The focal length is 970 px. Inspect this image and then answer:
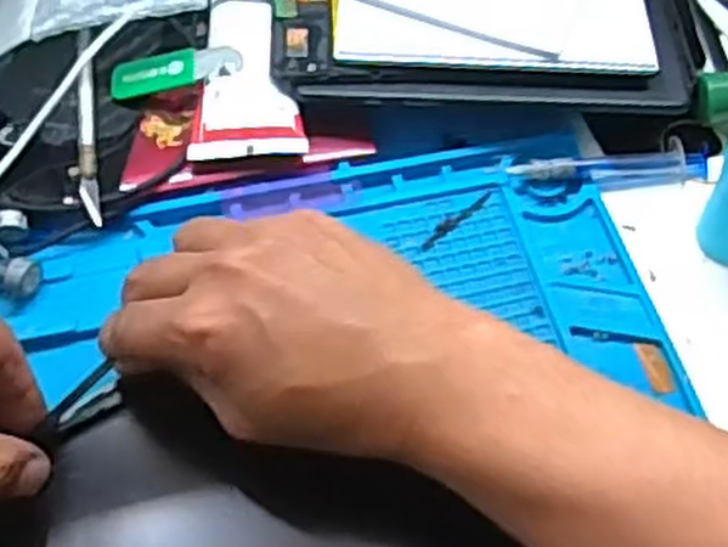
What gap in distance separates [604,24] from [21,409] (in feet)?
1.088

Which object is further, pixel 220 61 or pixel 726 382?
pixel 220 61

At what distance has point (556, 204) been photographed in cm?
50.1

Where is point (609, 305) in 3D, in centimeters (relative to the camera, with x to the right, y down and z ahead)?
(11.8, 1.5, 46.4)

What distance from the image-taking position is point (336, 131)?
1.647 feet

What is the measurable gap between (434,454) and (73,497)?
0.816 ft

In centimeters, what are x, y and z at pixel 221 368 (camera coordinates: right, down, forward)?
(-4.9, 3.2, 35.1)

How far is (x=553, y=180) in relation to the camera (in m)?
0.504

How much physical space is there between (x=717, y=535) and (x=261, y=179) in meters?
0.285

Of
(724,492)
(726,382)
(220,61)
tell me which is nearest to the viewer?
(724,492)

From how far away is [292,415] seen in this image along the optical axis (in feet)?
1.162

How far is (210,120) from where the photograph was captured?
1.606ft

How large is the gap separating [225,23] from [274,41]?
3.2 cm

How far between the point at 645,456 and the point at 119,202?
28.7cm

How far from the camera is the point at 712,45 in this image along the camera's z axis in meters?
0.545

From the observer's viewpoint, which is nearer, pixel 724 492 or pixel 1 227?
pixel 724 492

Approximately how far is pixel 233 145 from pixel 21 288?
117 millimetres

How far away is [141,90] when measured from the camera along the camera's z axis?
51.0cm

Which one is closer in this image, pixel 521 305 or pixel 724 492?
pixel 724 492

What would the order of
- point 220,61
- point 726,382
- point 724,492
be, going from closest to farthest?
point 724,492, point 726,382, point 220,61

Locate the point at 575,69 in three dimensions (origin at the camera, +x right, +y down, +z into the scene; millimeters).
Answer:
(110, -106, 489)

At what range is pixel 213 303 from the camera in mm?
352

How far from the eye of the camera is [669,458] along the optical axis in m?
0.316
